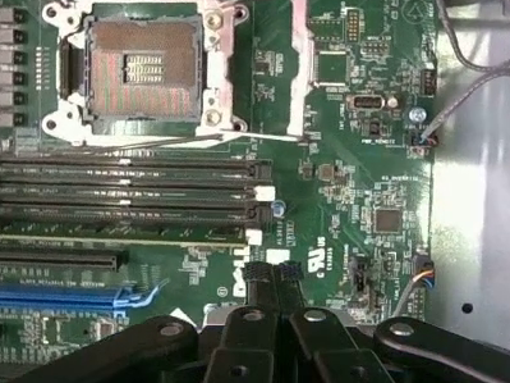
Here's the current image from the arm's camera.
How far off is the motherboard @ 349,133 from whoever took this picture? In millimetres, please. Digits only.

247

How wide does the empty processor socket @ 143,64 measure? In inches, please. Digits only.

2.2

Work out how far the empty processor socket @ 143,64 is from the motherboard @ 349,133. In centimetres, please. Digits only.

10.7

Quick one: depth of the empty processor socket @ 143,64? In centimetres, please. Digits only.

24.8

